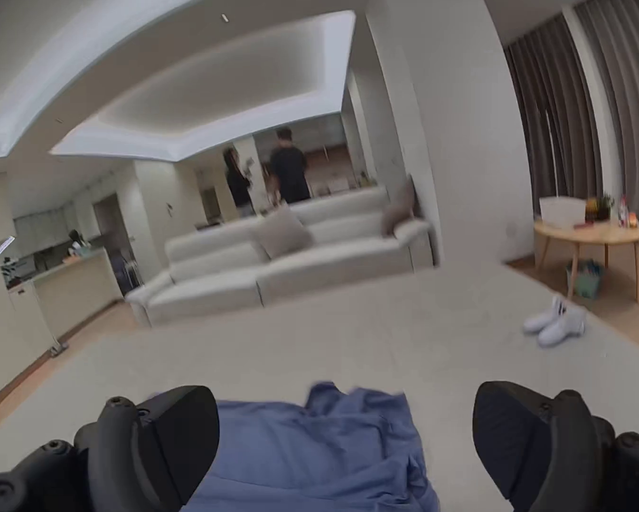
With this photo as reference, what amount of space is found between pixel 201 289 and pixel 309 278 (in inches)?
37.45

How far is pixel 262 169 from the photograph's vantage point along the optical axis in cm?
572.6

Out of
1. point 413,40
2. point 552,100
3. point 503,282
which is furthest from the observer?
point 552,100

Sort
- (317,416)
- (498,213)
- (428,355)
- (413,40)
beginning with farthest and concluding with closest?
(498,213), (413,40), (428,355), (317,416)

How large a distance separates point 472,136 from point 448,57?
576mm

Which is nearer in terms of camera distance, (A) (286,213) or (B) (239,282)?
(B) (239,282)

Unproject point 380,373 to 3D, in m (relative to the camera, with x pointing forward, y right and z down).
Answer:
(0.512, 0.122, 0.243)

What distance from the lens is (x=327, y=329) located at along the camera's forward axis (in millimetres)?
756

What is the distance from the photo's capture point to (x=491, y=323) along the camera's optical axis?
21.40 inches

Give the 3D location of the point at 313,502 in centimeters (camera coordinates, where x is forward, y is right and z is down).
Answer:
(26.7, -1.7, 33.3)

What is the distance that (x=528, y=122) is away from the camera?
95.96 inches

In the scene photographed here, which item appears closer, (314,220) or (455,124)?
(455,124)

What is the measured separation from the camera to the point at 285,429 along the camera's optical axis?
41.3cm

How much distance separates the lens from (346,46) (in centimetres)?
254.1

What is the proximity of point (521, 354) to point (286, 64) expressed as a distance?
4.032 metres

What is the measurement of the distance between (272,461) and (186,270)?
100.97 inches

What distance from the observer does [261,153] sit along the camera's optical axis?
18.606 ft

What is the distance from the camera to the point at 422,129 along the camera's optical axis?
1498 mm

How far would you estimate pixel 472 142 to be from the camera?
1.494 meters

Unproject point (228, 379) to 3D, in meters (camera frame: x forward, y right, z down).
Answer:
(0.614, -0.235, 0.308)

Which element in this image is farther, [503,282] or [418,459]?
[503,282]

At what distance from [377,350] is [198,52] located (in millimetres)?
2719

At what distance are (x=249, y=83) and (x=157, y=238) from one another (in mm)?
3313
